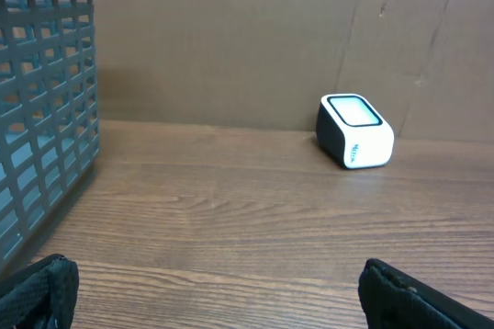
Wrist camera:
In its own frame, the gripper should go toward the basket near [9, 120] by 16.1 centimetres left and 0.2 centimetres up.
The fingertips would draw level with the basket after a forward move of 15.3 centimetres.
